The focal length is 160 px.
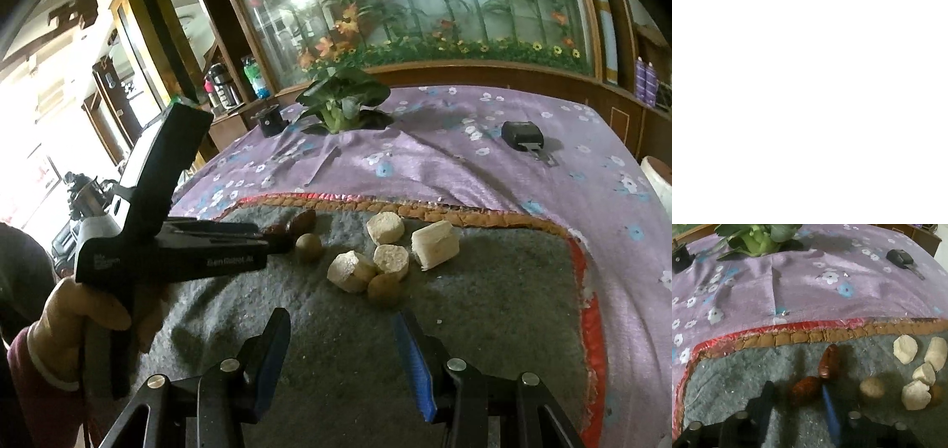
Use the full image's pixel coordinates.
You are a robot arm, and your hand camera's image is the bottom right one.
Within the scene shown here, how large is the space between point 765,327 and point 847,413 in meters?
0.110

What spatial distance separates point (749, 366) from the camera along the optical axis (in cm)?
12.9

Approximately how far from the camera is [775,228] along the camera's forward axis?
0.669ft

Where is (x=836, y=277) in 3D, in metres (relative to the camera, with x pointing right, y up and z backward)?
(0.036, 0.080, -0.203)

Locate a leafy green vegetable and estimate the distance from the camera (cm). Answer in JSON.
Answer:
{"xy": [760, 233], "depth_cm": 21.5}

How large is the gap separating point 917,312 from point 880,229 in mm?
429

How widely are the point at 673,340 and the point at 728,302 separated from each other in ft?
0.309

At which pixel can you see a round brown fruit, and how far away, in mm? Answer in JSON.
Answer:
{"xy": [871, 388], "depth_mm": 107}

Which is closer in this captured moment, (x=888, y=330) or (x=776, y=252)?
(x=888, y=330)

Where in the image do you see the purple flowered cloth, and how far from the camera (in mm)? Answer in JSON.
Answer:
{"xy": [799, 283], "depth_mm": 205}

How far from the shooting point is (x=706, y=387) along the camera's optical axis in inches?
4.53

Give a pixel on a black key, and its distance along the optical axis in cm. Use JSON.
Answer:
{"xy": [899, 257], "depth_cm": 25.3}

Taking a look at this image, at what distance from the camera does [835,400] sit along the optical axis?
92 millimetres

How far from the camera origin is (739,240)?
23.9cm

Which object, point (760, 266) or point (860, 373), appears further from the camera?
point (760, 266)

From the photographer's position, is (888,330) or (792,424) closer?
(792,424)

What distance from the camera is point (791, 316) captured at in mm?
167

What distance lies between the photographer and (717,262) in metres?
0.262

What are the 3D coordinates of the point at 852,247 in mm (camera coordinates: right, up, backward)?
(96, 197, -299)

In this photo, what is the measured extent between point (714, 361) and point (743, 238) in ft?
0.728

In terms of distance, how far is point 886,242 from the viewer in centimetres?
35.3
